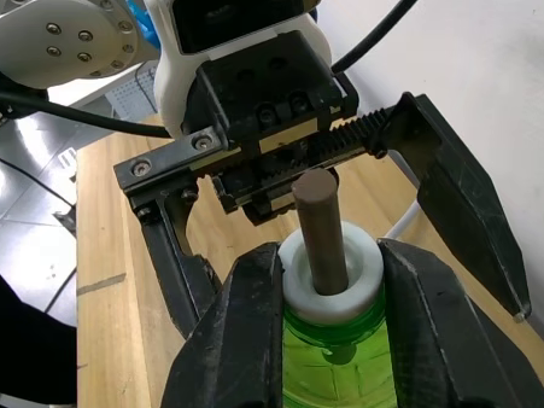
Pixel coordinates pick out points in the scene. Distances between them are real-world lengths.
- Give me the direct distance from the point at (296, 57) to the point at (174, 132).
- roughly 2.0 inches
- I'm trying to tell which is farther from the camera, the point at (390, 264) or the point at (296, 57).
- the point at (296, 57)
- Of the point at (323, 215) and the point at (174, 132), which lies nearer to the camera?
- the point at (323, 215)
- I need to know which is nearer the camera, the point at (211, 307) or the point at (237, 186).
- the point at (211, 307)
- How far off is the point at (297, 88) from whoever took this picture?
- roughly 5.3 inches
